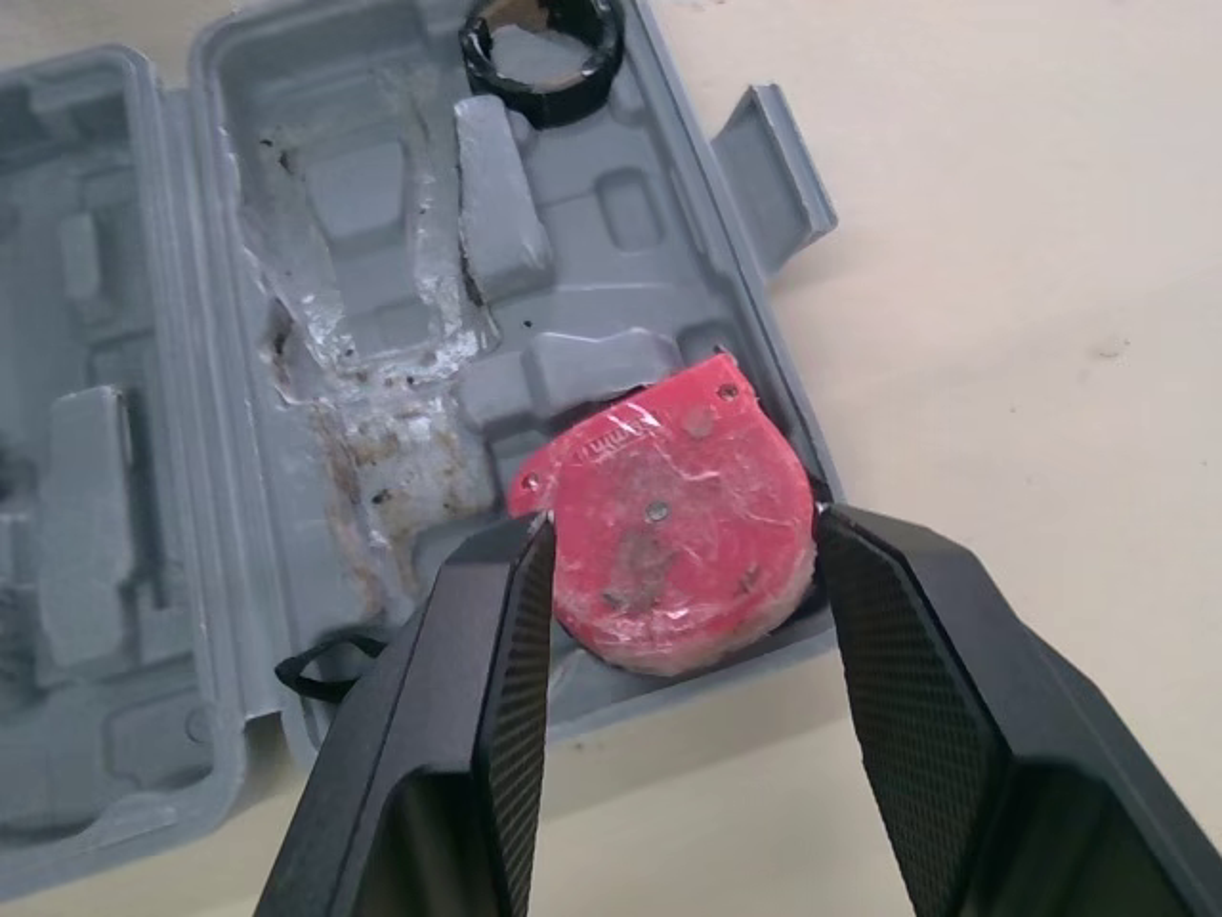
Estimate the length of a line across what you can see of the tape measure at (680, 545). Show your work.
True span ≈ 5.7 cm
Opposite edges: (608, 408), (737, 651)
Span in pixels = √((737 - 608)² + (651 - 408)²) = 275 px
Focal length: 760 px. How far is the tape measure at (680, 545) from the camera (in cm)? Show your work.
Depth = focal length × true span / span in pixels = 760 × 5.7 / 275 = 15.8 cm
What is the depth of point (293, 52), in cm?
20.8
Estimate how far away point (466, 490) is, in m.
0.176
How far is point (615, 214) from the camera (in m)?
0.194
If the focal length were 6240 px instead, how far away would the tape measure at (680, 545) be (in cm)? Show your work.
Depth = focal length × true span / span in pixels = 6240 × 5.7 / 275 = 129.3 cm
